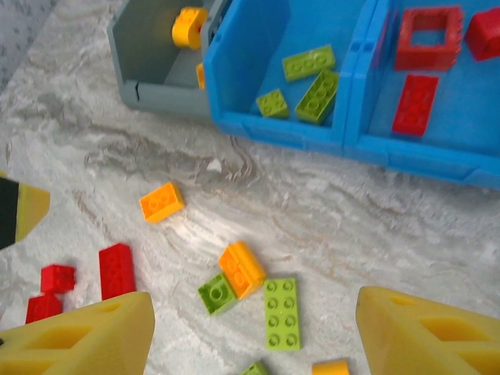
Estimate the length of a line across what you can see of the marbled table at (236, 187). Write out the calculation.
Actual span ~ 57.2 cm
Endpoints: (42, 187), (472, 187)
Span in pixels = 472 - 42 = 430 px
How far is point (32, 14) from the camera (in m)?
0.693
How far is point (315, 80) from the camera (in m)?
0.363
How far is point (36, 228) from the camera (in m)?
0.447
